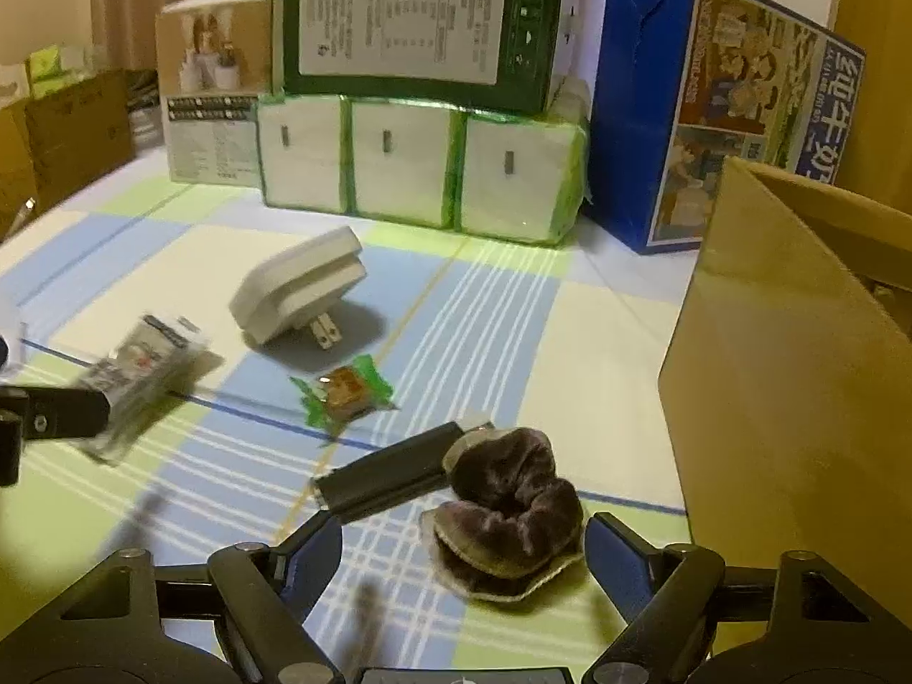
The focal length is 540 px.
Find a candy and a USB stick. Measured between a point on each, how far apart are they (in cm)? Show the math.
Candy: pixel (344, 393), depth: about 23.6 cm
USB stick: pixel (393, 471), depth: about 21.4 cm
Difference across the image: about 4.0 cm
Depth difference = 23.6 - 21.4 = 2.2 cm
Total distance = sqrt(difference across the image^2 + depth difference^2) = sqrt(4.0^2 + 2.2^2) = 4.6 cm
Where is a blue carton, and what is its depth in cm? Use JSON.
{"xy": [716, 112], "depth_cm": 32.7}
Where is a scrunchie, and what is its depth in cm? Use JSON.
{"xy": [511, 528], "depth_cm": 17.0}
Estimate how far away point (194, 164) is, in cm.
43.8
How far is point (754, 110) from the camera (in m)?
0.339
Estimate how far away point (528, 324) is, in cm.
31.0
